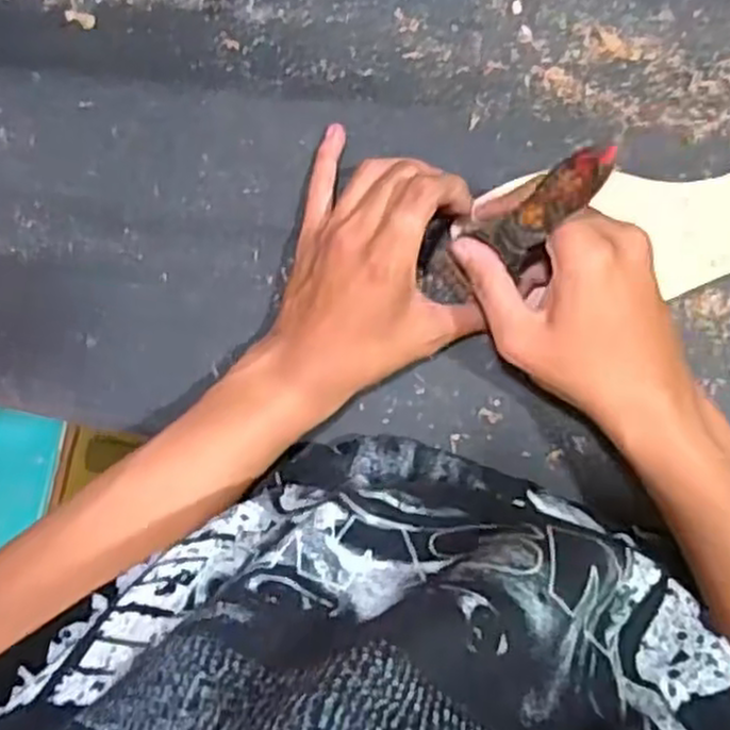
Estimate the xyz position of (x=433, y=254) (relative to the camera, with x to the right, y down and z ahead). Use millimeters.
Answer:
(41, -66, 477)

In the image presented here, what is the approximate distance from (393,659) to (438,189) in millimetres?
234

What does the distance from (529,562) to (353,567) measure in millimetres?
66

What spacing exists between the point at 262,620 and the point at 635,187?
1.049ft

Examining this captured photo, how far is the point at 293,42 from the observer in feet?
1.63

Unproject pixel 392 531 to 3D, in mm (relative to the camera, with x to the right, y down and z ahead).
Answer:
(11, 68, 342)

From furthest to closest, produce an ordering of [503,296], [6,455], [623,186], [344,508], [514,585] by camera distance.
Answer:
[6,455] → [623,186] → [503,296] → [344,508] → [514,585]

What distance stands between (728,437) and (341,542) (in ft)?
0.64

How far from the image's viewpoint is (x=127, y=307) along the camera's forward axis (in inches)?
19.30

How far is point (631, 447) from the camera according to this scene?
396mm

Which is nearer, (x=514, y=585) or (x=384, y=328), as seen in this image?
(x=514, y=585)

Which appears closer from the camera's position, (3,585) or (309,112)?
(3,585)

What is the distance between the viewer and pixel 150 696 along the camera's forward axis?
23.3 cm

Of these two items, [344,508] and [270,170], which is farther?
[270,170]

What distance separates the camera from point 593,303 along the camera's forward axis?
0.39 metres

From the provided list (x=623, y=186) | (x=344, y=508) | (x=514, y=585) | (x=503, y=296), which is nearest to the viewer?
(x=514, y=585)

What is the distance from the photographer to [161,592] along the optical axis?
30.4 cm

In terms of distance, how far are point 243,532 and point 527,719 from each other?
0.13 m

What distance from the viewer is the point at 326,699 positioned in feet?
0.74

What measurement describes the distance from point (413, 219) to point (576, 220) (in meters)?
0.08

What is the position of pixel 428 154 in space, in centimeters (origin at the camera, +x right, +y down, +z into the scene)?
(3.7, -12.4, 46.5)

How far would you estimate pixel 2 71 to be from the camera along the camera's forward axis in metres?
0.49

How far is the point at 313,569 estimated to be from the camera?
0.993ft
